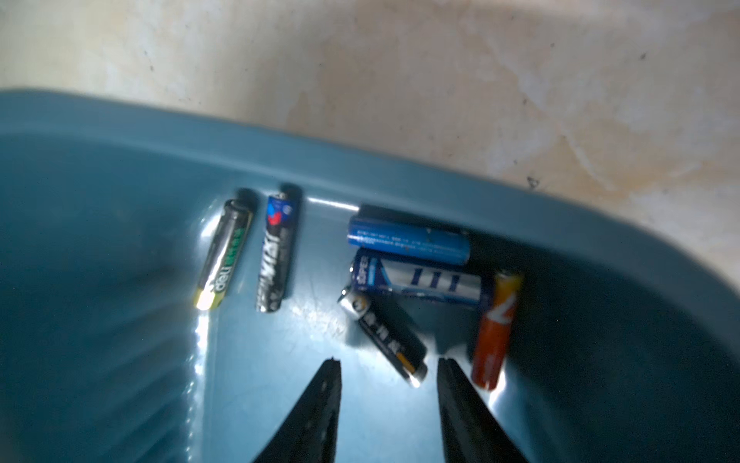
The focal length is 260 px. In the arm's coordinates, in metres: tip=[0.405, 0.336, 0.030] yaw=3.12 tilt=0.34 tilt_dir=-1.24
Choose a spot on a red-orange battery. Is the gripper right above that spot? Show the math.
Red-orange battery: pixel (497, 319)
Where the gripper would land: (391, 364)
Gap right in the image ≈ 0.037 m
Gap up in the image ≈ 0.023 m
Image right, in the arm's axes = (cos(yaw), sin(yaw)) = (cos(3.12), sin(3.12)) = (-1.000, 0.022)
Image up, in the arm's axes = (-sin(yaw), cos(yaw)) = (-0.022, -1.000)
Move = gap right * image right + gap up * image up = 0.037 * (-1.000, 0.022) + 0.023 * (-0.022, -1.000) = (-0.038, -0.022) m
Target = tip + move = (0.405, 0.336) + (-0.038, -0.022) = (0.367, 0.314) m
Length of the move = sqrt((-0.038)^2 + (-0.022)^2) = 0.044 m
Lined up (within 0.02 m)? 0.044 >= 0.02, so no
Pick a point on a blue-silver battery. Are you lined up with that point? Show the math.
Blue-silver battery: pixel (407, 240)
Where the gripper would land: (391, 364)
Gap right in the image ≈ 0.005 m
Gap up in the image ≈ 0.048 m
Image right, in the arm's axes = (cos(yaw), sin(yaw)) = (cos(3.12), sin(3.12)) = (-1.000, 0.022)
Image up, in the arm's axes = (-sin(yaw), cos(yaw)) = (-0.022, -1.000)
Move = gap right * image right + gap up * image up = 0.005 * (-1.000, 0.022) + 0.048 * (-0.022, -1.000) = (-0.006, -0.048) m
Target = tip + move = (0.405, 0.336) + (-0.006, -0.048) = (0.399, 0.288) m
Length of the move = sqrt((-0.006)^2 + (-0.048)^2) = 0.048 m
Lined up (within 0.02 m)? 0.048 >= 0.02, so no
